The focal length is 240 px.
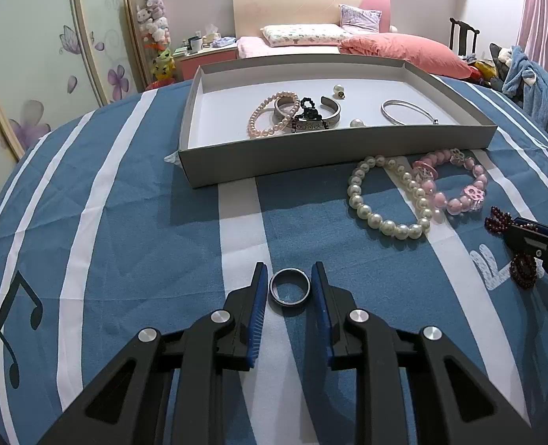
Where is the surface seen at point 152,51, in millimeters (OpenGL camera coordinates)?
(-1032, 1373, -1444)

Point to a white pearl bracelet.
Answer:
[389,198]

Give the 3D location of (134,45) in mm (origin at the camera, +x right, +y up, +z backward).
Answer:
(-1214, 1451, -1385)

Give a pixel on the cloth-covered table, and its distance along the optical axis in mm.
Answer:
(113,230), 154 mm

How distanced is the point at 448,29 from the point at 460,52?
0.578 metres

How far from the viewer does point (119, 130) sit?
24.7 cm

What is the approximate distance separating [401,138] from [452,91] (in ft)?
0.611

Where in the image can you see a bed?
(285, 50)

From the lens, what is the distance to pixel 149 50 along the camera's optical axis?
1.429 m

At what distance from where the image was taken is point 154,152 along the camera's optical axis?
0.207m

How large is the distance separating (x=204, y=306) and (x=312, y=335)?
58 mm

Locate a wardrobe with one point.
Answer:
[34,72]

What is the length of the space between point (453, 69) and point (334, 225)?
1491 mm

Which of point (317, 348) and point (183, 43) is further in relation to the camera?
point (183, 43)

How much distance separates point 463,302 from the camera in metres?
0.109

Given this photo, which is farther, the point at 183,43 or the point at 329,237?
the point at 183,43

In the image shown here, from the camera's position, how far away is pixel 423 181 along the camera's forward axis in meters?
0.158

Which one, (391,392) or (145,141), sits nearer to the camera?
(391,392)

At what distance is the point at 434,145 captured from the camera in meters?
0.180

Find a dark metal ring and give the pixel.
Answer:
[289,291]

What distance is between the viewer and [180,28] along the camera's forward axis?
1449 millimetres

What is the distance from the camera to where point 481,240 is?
133 millimetres

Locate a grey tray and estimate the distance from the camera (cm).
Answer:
(196, 127), 21.7 cm
